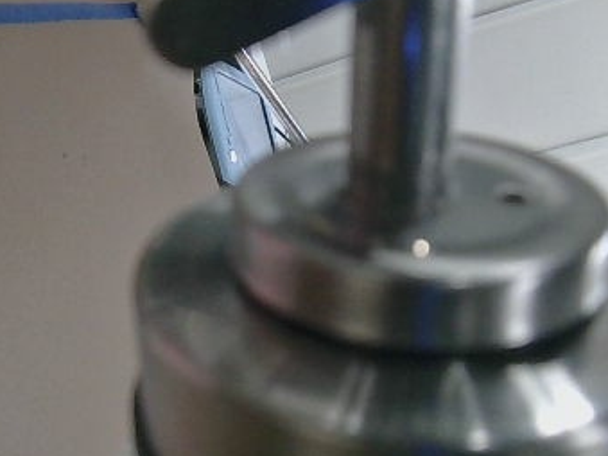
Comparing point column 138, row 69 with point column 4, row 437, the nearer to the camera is point column 4, row 437.
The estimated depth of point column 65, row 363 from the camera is 38.4 cm.
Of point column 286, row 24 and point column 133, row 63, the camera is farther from point column 133, row 63.
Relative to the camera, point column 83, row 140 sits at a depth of 46.1 cm.
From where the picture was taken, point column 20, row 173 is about 39.3 cm away.
